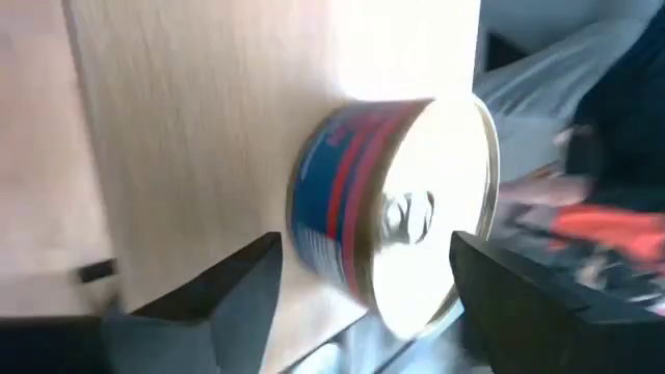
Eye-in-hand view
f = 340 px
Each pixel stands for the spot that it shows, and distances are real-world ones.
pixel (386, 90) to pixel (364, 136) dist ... 5.4 cm
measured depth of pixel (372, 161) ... 9.9 cm
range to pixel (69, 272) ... 20.2 cm
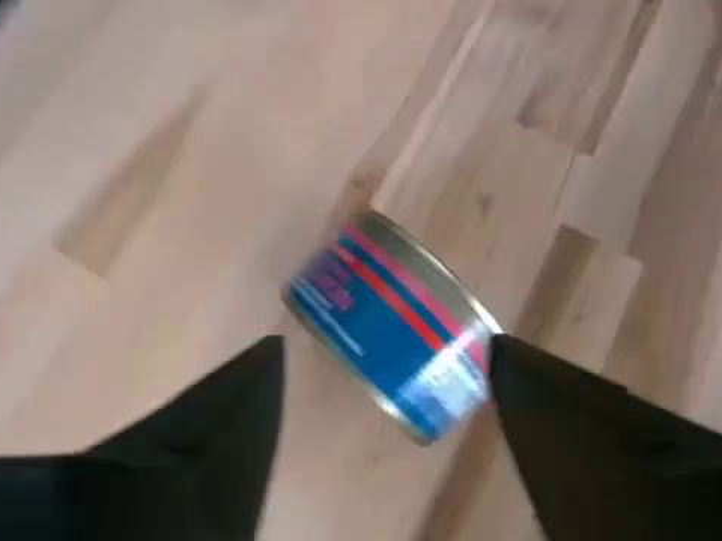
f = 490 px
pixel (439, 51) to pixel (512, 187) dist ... 8.6 cm
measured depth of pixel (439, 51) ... 26.7 cm
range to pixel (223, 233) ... 23.8 cm
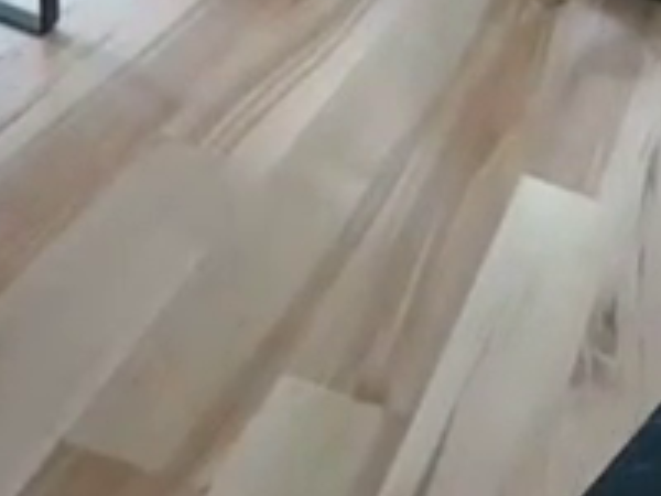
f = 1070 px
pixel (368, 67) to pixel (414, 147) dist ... 5.7 cm
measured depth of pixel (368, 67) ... 49.1 cm
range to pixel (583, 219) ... 43.0 cm
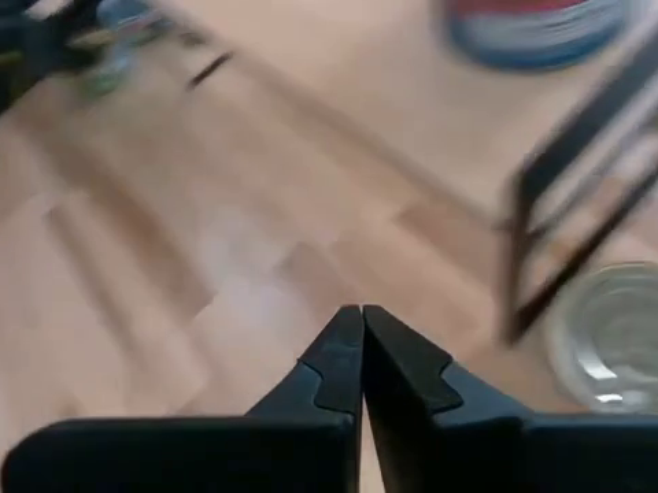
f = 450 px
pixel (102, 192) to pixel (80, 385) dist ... 19.5 cm
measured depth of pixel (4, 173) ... 51.9 cm
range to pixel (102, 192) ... 45.0 cm
